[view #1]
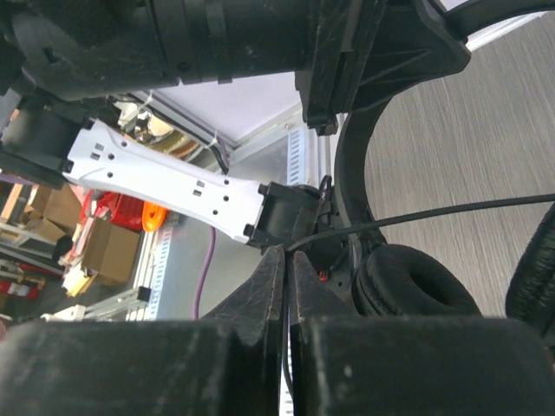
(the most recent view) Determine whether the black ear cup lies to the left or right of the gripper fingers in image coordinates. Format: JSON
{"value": "right"}
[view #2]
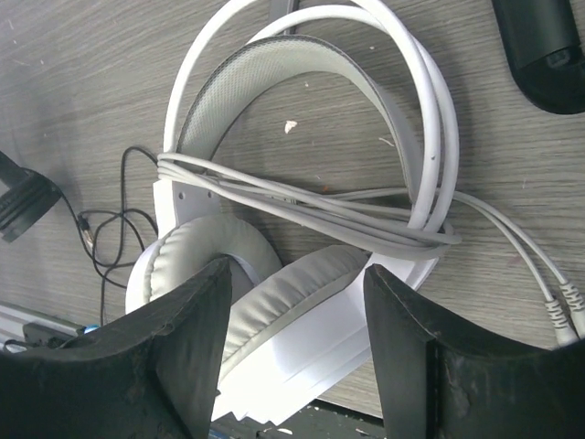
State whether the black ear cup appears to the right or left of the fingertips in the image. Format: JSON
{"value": "left"}
